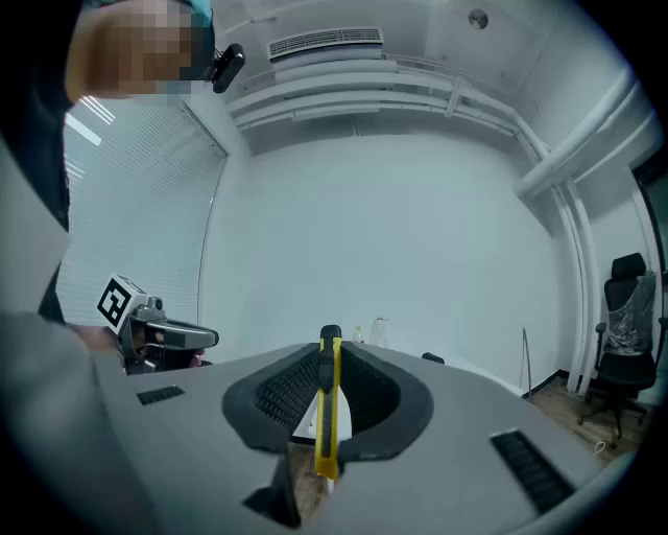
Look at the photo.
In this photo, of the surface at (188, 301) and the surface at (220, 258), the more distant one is the surface at (220, 258).
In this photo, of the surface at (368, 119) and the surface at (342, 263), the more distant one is the surface at (368, 119).
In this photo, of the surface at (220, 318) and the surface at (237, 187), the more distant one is the surface at (237, 187).
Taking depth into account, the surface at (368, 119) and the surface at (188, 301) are 229 cm apart.
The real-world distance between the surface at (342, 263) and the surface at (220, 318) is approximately 99 cm.
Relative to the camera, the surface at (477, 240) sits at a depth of 98 cm.
